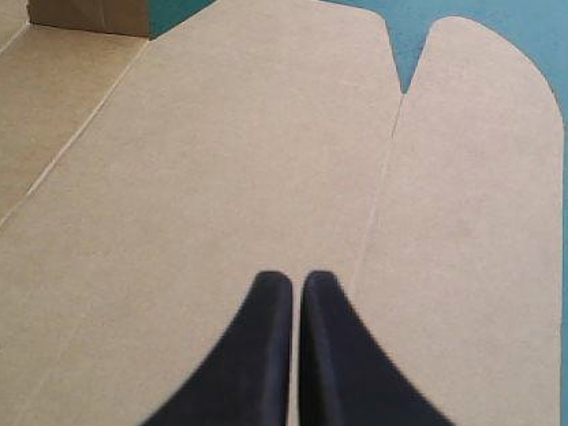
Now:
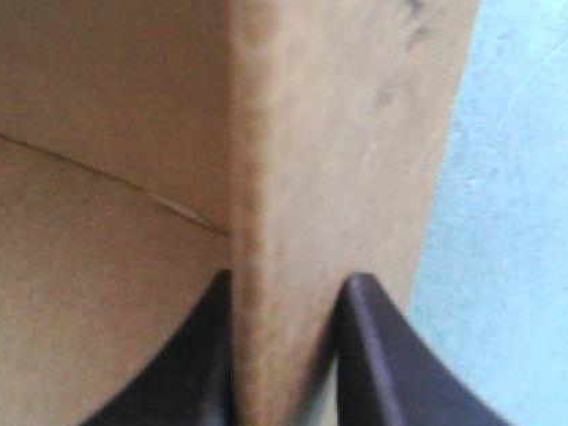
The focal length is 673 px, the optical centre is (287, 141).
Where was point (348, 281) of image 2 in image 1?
on the gripper
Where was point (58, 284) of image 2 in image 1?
[17, 180]
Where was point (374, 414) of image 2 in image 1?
on the gripper
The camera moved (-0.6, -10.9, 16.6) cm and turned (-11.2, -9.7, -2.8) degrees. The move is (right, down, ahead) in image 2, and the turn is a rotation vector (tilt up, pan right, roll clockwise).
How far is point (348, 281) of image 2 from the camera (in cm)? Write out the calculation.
In image 1: it moves with the camera, so can't triangulate
Estimated depth ≈ 11.3 cm
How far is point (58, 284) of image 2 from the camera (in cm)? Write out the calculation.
In image 1: (17, 180)
Lens distortion: small
Corrected for the turn = (17, 180) rotated by (11.2, 9.7, 2.8) degrees = (142, 39)
Parallax in y = 39 − 284 = -245 px
Pixels from centre = 39 − 141 = -102 px
Depth = (focal length × move down − pixels from centre × move ahead) ÷ parallax = (673 × (-10.9) − (-102) × 16.6) ÷ (-245) = (-7335.7 − (-1693.2)) ÷ (-245) = -5642.5 ÷ (-245) = 23.0 cm
